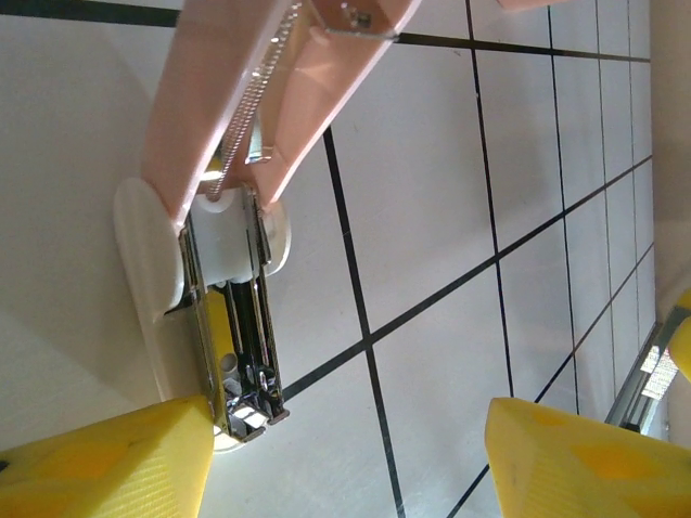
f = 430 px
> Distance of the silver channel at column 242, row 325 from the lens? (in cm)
9.1 centimeters
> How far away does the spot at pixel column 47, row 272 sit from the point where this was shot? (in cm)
8.2 centimeters
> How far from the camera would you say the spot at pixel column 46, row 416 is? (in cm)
8.2 centimeters
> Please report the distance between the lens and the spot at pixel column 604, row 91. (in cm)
34.0 centimeters
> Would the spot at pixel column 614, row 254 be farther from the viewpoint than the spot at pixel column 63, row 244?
Yep
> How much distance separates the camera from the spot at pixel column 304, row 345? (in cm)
12.8 centimeters
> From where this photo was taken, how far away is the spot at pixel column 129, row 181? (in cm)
8.3 centimeters
